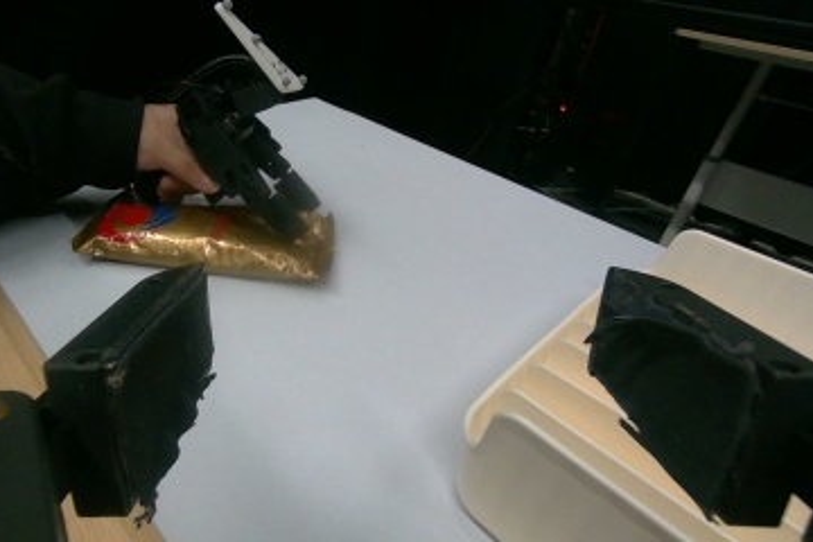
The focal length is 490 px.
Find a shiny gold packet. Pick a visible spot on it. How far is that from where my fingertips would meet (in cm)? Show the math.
Where the fingertips would meet: at (390, 299), depth ≈ 11.2 cm
Shiny gold packet: at (161, 233), depth ≈ 37.7 cm
Ahead = object depth - fingertip depth = 37.7 - 11.2 = 26.5 cm
Right of the fingertips ≈ -15.5 cm
Down from the fingertips ≈ -3.5 cm
Straight-line distance = √(ahead² + right² + down²) = √(26.5² + (-15.5)² + (-3.5)²) = 30.9 cm
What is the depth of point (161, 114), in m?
0.386
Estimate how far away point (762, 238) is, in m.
1.829
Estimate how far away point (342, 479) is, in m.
0.253
